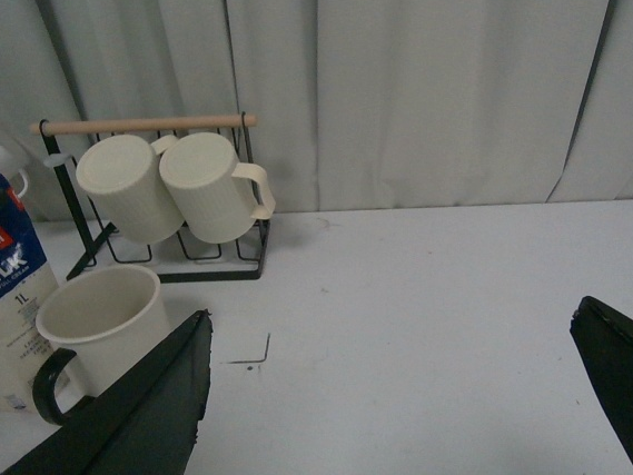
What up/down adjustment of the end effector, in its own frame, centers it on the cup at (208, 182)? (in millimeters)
down by 113 mm
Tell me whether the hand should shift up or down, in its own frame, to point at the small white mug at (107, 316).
down
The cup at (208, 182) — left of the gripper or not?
yes
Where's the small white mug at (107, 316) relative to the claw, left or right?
left
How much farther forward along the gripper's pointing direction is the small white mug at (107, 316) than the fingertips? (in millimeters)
about 226 mm
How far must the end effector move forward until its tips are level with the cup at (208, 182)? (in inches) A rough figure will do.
about 12 in
